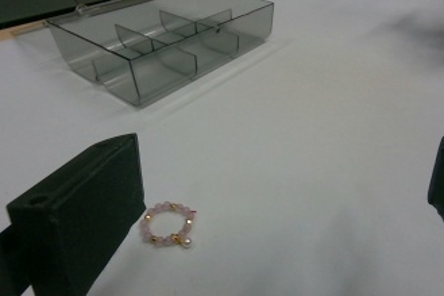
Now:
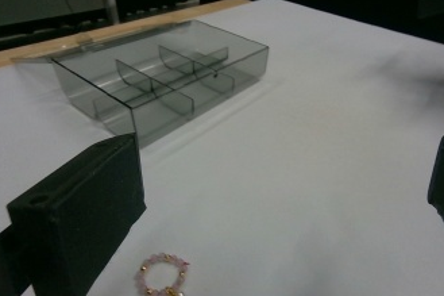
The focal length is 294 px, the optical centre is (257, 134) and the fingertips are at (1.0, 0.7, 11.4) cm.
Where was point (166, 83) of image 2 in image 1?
[168, 43]
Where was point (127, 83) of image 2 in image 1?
[127, 47]
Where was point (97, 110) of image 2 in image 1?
[98, 71]
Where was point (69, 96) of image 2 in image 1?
[69, 62]
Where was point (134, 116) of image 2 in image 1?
[134, 73]
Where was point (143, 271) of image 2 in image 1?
[147, 220]
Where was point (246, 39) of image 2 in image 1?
out of view
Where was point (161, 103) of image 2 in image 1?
[163, 64]
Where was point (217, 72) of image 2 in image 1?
[220, 26]
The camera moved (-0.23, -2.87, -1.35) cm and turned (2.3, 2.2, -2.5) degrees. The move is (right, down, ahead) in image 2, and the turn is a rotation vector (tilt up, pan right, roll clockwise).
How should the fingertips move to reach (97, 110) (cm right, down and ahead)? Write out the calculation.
Match in image 1: (98, 71)
Lens distortion: small
Corrected for the turn = (98, 71) rotated by (-2.3, -2.2, 2.5) degrees = (87, 75)
Shift in y = 75 - 110 = -35 px
Pixels from centre = 75 - 134 = -59 px
Depth = (focal length * move down - pixels from centre * move ahead) / shift = (294 * (-2.87) - (-59) * (-1.35)) / (-35) = (-843.78 - 79.65) / (-35) = -923.43 / (-35) = 26.4 cm
Right of the camera = (x - centre x) * depth / focal length = (97 - 257) * 26.4 / 294 = -14.4 cm
Down from the camera = (y - centre y) * depth / focal length = (110 - 134) * 26.4 / 294 = -2.2 cm
Offset = (right, down, depth) - fingertips = (-14.4, -2.2, 26.4) - (1.0, 0.7, 11.4) = (-15.4, -2.9, 15.0) cm
If I closed now, would that point be between the fingertips? no
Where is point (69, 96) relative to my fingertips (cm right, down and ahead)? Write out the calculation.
Match in image 1: (69, 62)
Lens distortion: small
Corrected for the turn = (69, 62) rotated by (-2.3, -2.2, 2.5) degrees = (58, 64)
Shift in y = 64 - 96 = -32 px
Pixels from centre = 64 - 134 = -70 px
Depth = (focal length * move down - pixels from centre * move ahead) / shift = (294 * (-2.87) - (-70) * (-1.35)) / (-32) = (-843.78 - 94.5) / (-32) = -938.28 / (-32) = 29.3 cm
Right of the camera ~ -19.0 cm
Down from the camera ~ -3.8 cm
Offset = (right, down, depth) - fingertips = (-19.0, -3.8, 29.3) - (1.0, 0.7, 11.4) = (-20.0, -4.5, 17.9) cm
If I closed now, would that point be between the fingertips? no
